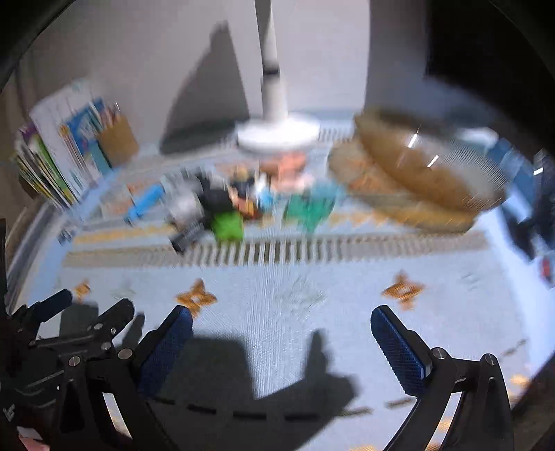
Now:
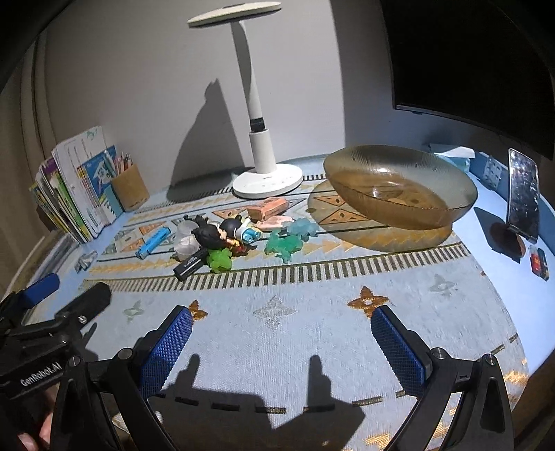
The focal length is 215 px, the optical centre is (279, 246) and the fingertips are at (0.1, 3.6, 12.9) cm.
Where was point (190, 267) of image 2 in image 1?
[190, 235]
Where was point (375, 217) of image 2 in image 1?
[405, 189]
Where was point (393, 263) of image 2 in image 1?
[428, 245]
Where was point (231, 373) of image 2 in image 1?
[252, 375]
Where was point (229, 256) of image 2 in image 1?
[240, 224]
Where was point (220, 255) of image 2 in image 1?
[229, 223]
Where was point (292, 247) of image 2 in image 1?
[317, 215]
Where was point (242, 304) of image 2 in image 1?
[260, 287]
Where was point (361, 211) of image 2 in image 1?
[390, 180]
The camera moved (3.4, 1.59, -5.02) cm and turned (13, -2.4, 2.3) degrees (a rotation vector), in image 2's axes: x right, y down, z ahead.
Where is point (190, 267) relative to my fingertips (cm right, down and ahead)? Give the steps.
Match in image 1: (190, 235)
Lens distortion: small
Corrected for the turn = (190, 235) rotated by (-13, 2.4, -2.3) degrees = (200, 287)
Shift in y = 287 - 267 = 20 px
Pixels from centre = 287 - 246 = 41 px
Depth = (focal length * move down - pixels from centre * move ahead) / shift = (215 * 1.59 - 41 * (-5.02)) / 20 = (341.85 - (-205.82)) / 20 = 547.67 / 20 = 27.4 cm
Right of the camera: about -12.1 cm
Down from the camera: about 2.9 cm
From the fingertips = (right, down, depth) - fingertips = (-12.1, 2.9, 27.4) - (0.1, 3.6, 12.9) = (-12.2, -0.7, 14.5) cm
Between the fingers? no
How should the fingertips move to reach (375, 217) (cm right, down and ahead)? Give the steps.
Match in image 1: (405, 189)
Lens distortion: too large to triangulate
Depth by eye: about 25.8 cm
Right of the camera: about 12.4 cm
Down from the camera: about -3.8 cm
From the fingertips = (right, down, depth) - fingertips = (12.4, -3.8, 25.8) - (0.1, 3.6, 12.9) = (12.3, -7.4, 12.9) cm
Between the fingers? no
